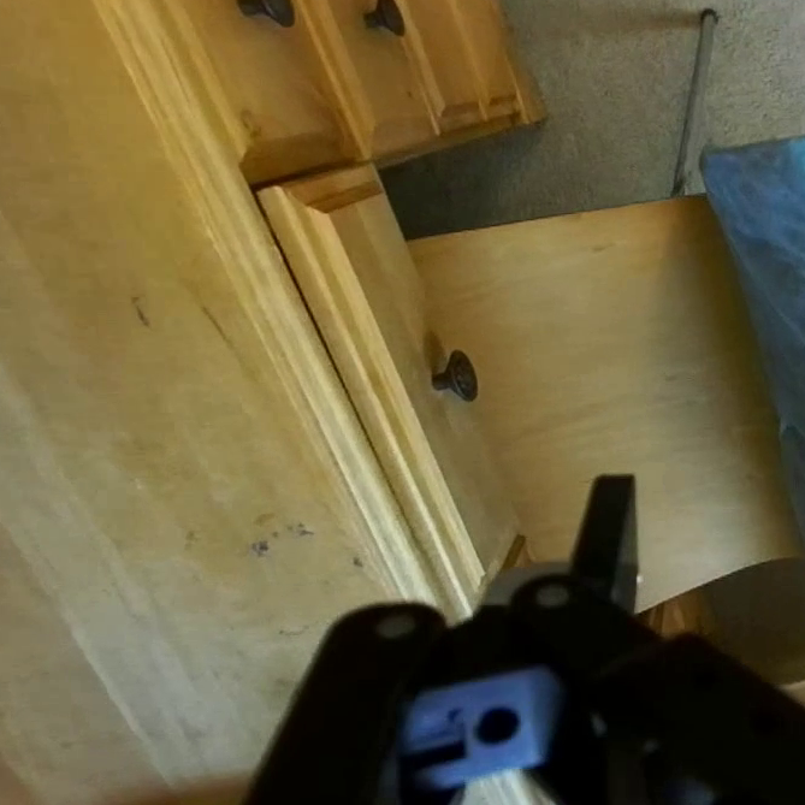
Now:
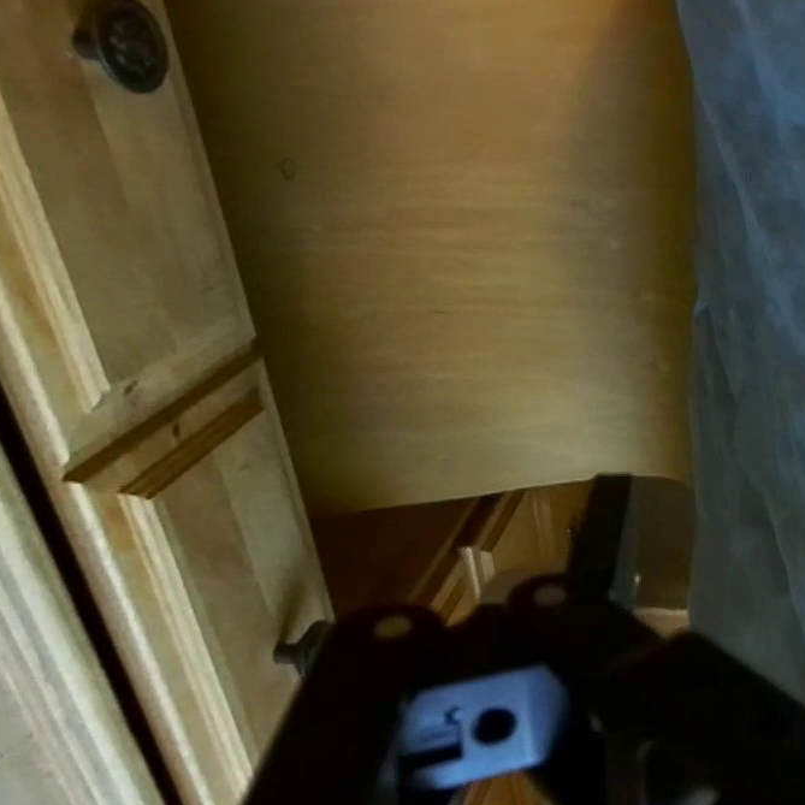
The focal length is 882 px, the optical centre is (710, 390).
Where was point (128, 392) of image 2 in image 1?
[485, 576]
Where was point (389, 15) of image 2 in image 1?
[517, 289]
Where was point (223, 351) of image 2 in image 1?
[511, 539]
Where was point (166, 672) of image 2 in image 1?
hidden
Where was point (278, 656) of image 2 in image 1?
hidden
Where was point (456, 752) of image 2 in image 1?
on the gripper
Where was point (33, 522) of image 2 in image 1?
hidden
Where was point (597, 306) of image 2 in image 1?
[702, 445]
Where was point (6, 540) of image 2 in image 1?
hidden
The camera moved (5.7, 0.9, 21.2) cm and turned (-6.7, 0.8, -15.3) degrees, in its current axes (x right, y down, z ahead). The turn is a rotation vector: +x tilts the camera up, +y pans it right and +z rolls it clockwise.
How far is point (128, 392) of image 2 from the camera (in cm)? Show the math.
In image 1: (485, 576)
Lens distortion: small
Without the rotation = (485, 576) rotated by (6.7, -0.8, 15.3) degrees = (448, 406)
Disparity in x = 448 - 128 = 320 px
Pixels from centre = 448 - 710 = -262 px
Depth = (focal length * move right - pixels from centre * move ahead) / disparity = (882 * 5.7 - (-262) * 21.2) / 320 = (5027.4 - (-5554.4)) / 320 = 10581.8 / 320 = 33.1 cm
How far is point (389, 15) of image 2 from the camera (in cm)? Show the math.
In image 1: (517, 289)
Lens distortion: small
Without the rotation = (517, 289) rotated by (6.7, -0.8, 15.3) degrees = (548, 133)
Disparity in x = 548 - 389 = 159 px
Pixels from centre = 548 - 710 = -162 px
Depth = (focal length * move right - pixels from centre * move ahead) / disparity = (882 * 5.7 - (-162) * 21.2) / 159 = (5027.4 - (-3434.4)) / 159 = 8461.8 / 159 = 53.2 cm
